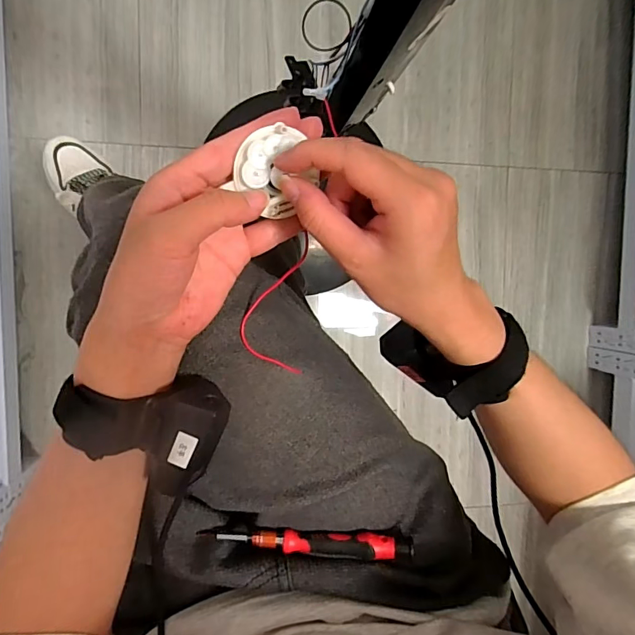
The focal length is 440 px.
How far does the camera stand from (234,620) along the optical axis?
0.331 m

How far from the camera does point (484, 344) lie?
0.268 m

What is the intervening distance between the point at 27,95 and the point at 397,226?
94.7 centimetres

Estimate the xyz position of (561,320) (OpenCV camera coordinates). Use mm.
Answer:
(574, 7, 1046)

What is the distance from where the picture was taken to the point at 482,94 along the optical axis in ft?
3.245

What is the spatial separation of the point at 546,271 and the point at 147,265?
1.034m

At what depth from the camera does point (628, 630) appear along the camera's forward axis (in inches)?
9.85

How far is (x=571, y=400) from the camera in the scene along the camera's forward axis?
11.95 inches

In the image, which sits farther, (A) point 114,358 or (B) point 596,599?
(B) point 596,599

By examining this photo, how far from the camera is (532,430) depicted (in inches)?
11.83

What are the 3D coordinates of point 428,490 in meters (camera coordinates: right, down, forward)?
(0.093, 0.145, 0.373)

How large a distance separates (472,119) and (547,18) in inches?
11.34

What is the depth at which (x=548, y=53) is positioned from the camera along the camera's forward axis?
39.65 inches

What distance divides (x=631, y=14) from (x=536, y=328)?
27.79 inches

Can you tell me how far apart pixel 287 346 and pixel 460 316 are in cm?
12.2

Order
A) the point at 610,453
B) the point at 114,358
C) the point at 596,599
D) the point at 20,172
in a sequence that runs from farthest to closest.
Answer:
the point at 20,172
the point at 610,453
the point at 596,599
the point at 114,358

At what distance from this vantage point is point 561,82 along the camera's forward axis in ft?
3.356

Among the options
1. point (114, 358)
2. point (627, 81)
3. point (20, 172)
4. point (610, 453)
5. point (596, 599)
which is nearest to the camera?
point (114, 358)

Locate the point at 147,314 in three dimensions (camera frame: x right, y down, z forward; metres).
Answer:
(-0.088, -0.002, 0.232)

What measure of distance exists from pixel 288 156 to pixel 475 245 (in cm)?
87.0

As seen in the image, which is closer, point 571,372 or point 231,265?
point 231,265

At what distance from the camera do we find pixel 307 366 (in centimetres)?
32.0

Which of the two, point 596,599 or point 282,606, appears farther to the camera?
point 282,606
